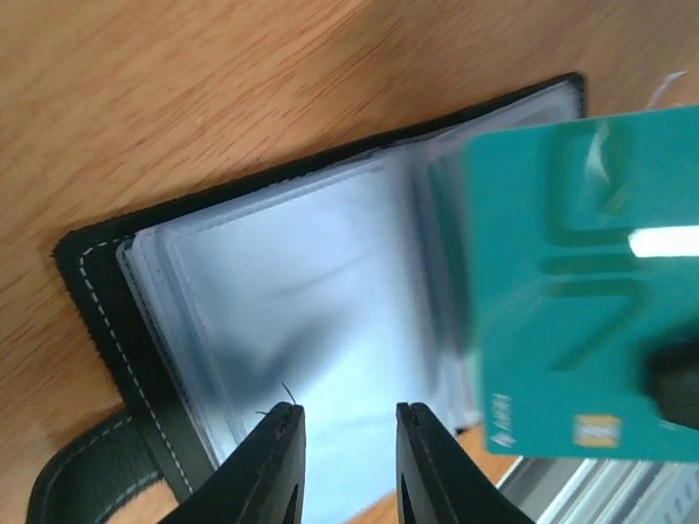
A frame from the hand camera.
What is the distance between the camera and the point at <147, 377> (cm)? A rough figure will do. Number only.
10
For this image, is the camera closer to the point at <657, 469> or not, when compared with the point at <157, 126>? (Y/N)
N
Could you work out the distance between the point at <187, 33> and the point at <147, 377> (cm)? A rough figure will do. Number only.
7
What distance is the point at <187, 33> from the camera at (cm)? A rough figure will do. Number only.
9
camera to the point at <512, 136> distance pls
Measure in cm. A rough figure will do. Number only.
8
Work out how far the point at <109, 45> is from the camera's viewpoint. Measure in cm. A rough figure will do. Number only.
9
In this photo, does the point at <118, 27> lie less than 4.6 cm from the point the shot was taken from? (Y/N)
N
